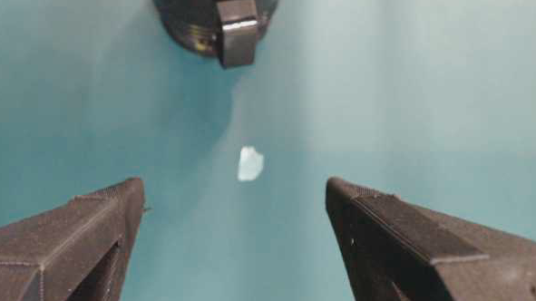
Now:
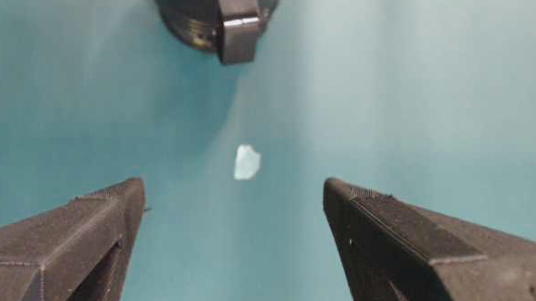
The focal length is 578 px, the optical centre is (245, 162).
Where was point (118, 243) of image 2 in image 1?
on the gripper
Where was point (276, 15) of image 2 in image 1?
[275, 17]
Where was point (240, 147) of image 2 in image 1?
[243, 148]
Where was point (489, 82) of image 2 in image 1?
[489, 80]
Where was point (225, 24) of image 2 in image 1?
[224, 28]
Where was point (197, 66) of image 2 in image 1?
[199, 70]
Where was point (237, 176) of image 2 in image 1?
[240, 177]
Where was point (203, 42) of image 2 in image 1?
[204, 47]
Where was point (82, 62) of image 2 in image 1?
[86, 69]
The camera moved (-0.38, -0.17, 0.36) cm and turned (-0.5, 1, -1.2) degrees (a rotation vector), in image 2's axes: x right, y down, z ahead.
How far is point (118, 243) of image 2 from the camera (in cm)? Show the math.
In image 1: it moves with the camera, so can't triangulate
Estimated depth ≈ 14.0 cm
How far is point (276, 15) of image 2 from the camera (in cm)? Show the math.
In image 1: (275, 17)
Lens distortion: small
With the camera's turn undone = (275, 17) rotated by (0.5, -1, 1.2) degrees = (268, 12)
Disparity in x = 268 - 276 = -8 px, too small to triangulate
Estimated depth ≈ 32.2 cm
